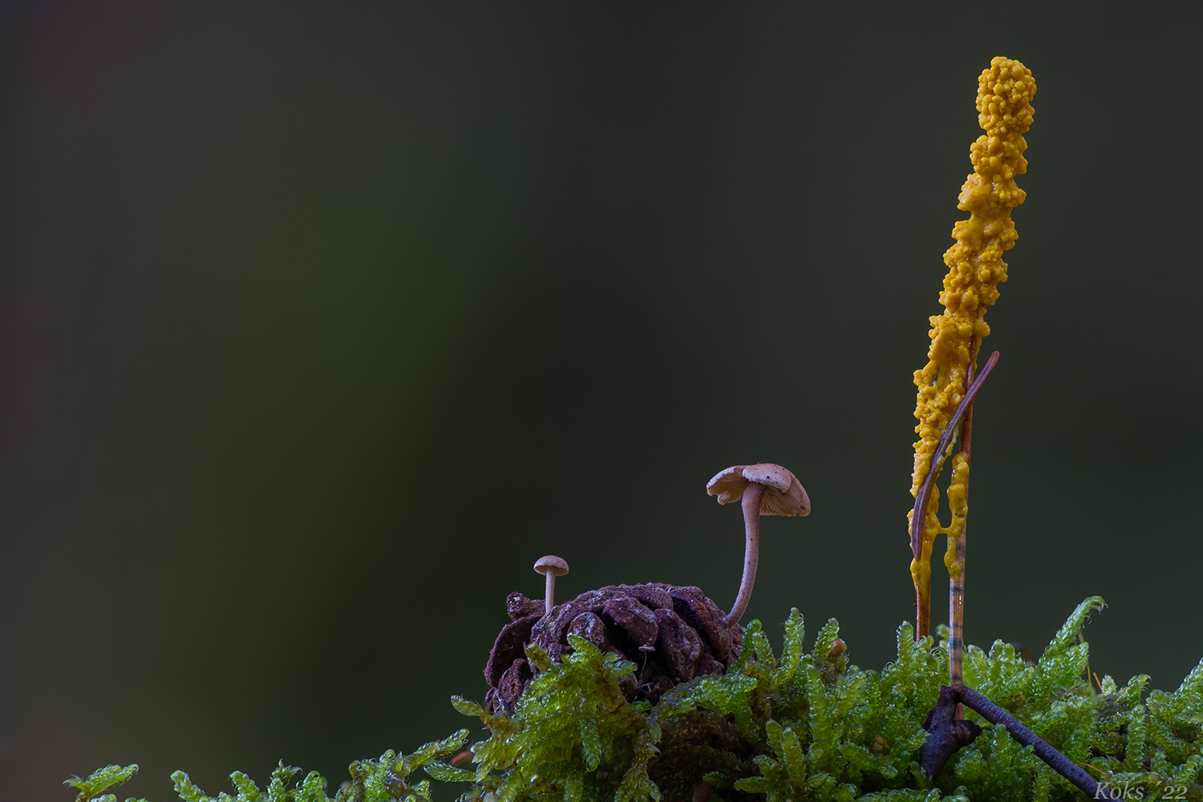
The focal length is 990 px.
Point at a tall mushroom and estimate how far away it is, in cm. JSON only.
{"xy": [757, 504], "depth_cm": 15.2}
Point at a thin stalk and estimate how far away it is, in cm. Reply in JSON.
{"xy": [959, 558], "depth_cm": 12.9}
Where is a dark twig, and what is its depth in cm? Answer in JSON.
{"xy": [935, 474], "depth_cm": 13.1}
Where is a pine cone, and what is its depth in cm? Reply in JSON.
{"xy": [620, 629], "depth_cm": 12.3}
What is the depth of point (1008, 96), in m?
0.129
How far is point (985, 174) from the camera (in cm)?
13.2
